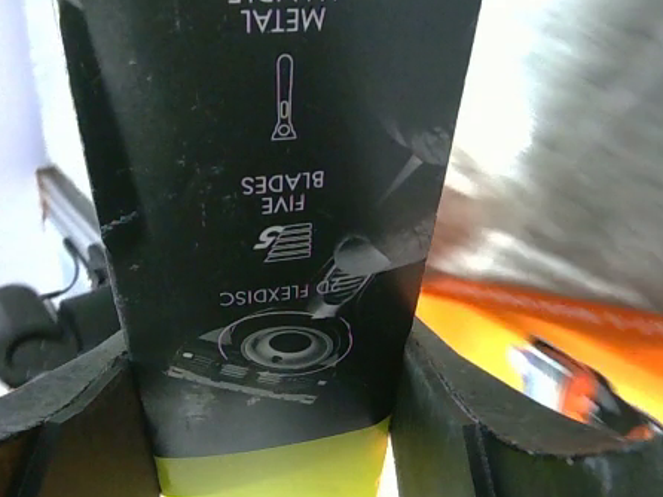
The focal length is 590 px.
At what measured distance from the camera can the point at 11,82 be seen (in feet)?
2.24

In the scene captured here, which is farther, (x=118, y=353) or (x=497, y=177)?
(x=497, y=177)

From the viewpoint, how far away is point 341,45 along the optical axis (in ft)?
0.24

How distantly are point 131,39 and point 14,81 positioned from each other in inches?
28.98

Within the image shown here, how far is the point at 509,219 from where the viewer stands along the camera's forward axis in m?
0.23

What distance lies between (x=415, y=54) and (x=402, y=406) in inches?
2.74

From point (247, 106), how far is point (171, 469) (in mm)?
80

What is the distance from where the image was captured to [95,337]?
0.55m

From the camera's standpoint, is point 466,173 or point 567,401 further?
point 466,173

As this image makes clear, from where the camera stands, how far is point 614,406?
0.628 feet

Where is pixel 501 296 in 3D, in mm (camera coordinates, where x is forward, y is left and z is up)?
(228, -65, -19)

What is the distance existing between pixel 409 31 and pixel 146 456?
88mm

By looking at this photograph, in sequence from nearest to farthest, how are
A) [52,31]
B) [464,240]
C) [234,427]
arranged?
[234,427] < [464,240] < [52,31]

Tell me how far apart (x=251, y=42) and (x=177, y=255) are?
3.4 cm

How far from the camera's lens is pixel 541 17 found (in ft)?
0.65

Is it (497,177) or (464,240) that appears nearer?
(497,177)

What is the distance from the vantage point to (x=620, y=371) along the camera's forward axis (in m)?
0.19

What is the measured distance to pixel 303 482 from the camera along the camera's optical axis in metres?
0.13

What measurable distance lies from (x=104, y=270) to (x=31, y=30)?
28.9 centimetres

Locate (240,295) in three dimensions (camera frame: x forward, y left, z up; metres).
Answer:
(0.096, 0.015, -0.008)

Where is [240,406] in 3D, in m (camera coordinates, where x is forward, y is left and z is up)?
(0.113, 0.018, -0.031)

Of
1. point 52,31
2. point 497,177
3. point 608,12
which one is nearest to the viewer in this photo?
point 608,12

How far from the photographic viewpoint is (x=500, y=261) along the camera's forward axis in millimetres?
238
